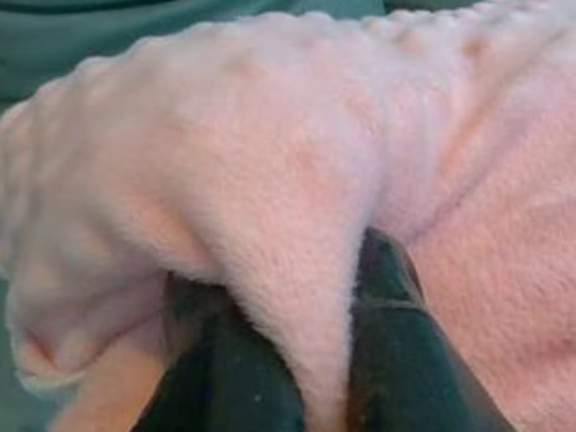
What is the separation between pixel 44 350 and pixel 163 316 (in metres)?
0.042

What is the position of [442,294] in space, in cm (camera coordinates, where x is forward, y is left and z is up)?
(10.2, -2.1, -1.1)

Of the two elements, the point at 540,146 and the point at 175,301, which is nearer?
the point at 175,301

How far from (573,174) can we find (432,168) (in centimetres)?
2.2

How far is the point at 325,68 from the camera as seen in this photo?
10.6cm

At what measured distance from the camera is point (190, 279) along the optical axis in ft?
0.269

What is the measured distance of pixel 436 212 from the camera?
0.363ft

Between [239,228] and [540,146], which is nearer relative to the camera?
[239,228]

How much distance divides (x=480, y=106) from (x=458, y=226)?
2.7 centimetres

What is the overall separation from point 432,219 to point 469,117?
0.023 metres

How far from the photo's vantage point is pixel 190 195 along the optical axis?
0.081 m

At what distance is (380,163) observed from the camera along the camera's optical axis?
0.094 metres

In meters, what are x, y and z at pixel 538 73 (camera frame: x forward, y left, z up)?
(0.129, -0.043, 0.024)

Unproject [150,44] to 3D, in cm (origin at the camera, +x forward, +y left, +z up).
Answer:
(13.5, 2.5, 3.1)

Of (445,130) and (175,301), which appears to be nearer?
(175,301)

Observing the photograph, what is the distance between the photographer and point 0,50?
55.7 cm

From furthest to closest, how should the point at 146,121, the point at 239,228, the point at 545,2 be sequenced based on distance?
the point at 545,2, the point at 146,121, the point at 239,228

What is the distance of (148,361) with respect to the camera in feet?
0.314

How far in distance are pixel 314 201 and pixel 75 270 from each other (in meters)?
0.043

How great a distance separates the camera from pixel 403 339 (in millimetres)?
69

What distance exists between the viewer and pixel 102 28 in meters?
0.588

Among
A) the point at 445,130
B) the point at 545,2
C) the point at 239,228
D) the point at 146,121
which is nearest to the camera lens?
the point at 239,228
